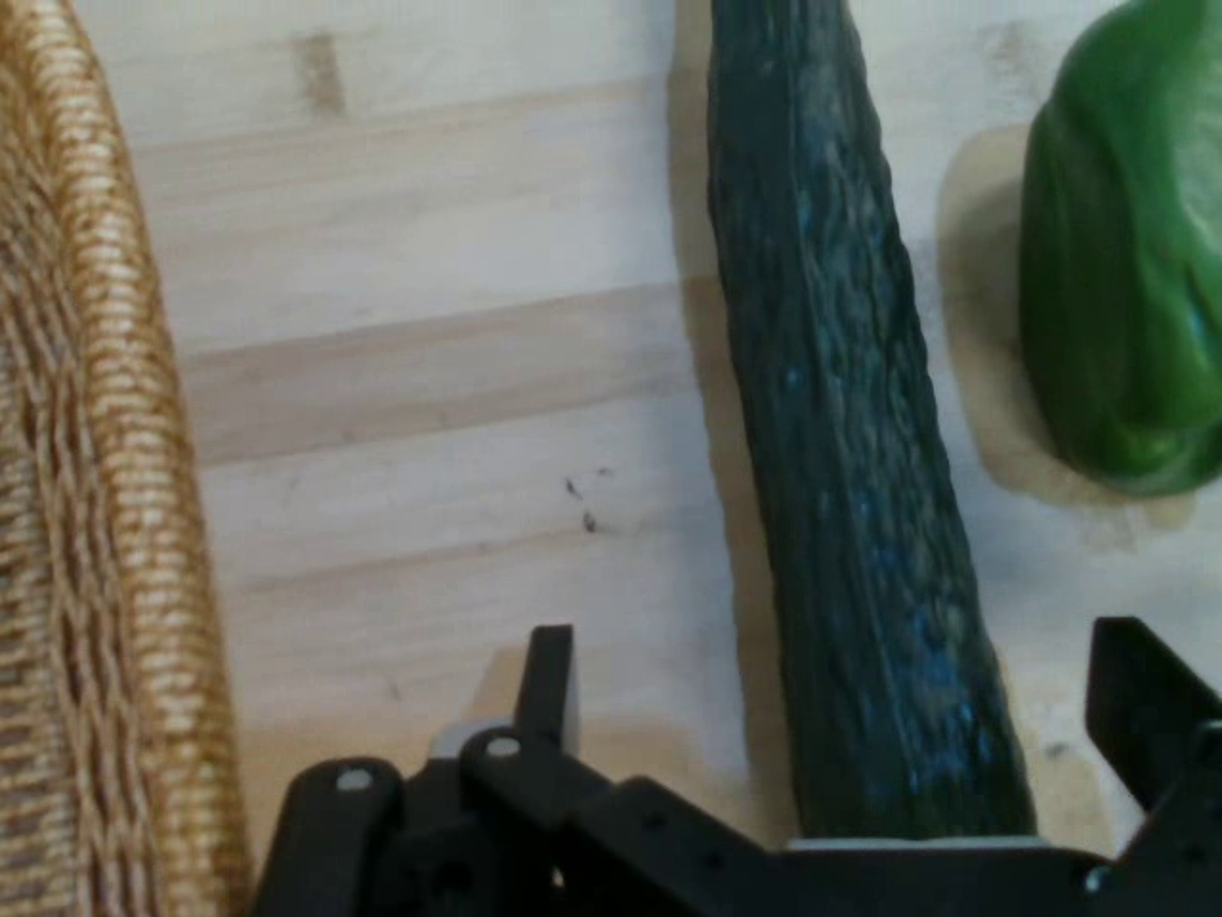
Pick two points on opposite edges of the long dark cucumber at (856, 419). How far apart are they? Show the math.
Real span: about 3.3 cm
Endpoints: (748, 441), (934, 404)
Apparent span = sqrt((934 - 748)^2 + (441 - 404)^2) = 190 px
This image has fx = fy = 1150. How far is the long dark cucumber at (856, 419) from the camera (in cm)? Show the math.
Distance from the camera = focal length * real span / apparent span = 1150 * 3.3 / 190 = 20.0 cm
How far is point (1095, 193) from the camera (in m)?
0.198
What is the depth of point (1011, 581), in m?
0.225
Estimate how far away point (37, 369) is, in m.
0.224
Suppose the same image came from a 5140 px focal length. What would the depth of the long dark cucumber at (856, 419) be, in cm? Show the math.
Distance from the camera = focal length * real span / apparent span = 5140 * 3.3 / 190 = 89.3 cm
